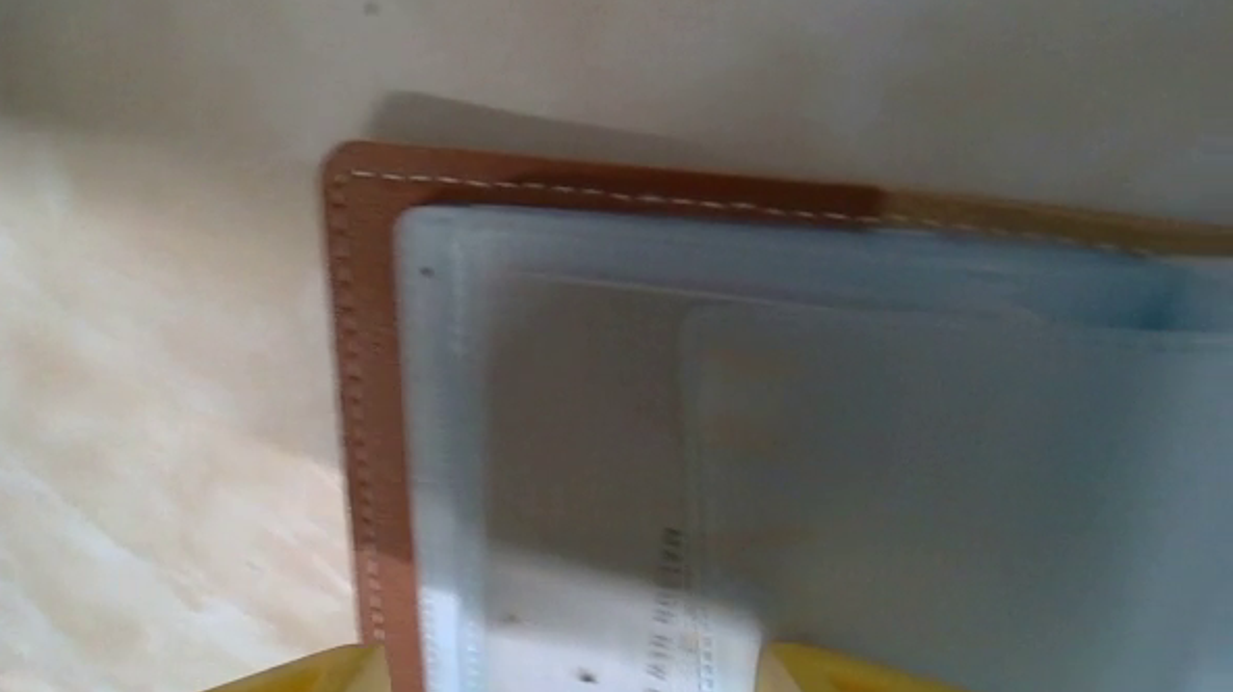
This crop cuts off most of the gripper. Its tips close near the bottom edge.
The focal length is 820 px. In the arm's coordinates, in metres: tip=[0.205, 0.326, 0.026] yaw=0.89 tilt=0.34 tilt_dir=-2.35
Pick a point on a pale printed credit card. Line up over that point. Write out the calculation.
Pale printed credit card: at (599, 668)
Where the gripper would land: (595, 636)
Gap right in the image ≈ 0.000 m
Gap up in the image ≈ -0.005 m
Image right, in the arm's axes = (cos(yaw), sin(yaw)) = (cos(0.89), sin(0.89)) = (0.629, 0.777)
Image up, in the arm's axes = (-sin(yaw), cos(yaw)) = (-0.777, 0.629)
Move = gap right · image right + gap up · image up = 0.000 · (0.629, 0.777) + (-0.005) · (-0.777, 0.629) = (0.004, -0.003) m
Goal = tip + move = (0.205, 0.326) + (0.004, -0.003) = (0.209, 0.323) m
Distance to move = √(0.004² + (-0.003)²) = 0.005 m
Lined up before the move (within 0.02 m)? 0.005 < 0.02, so yes
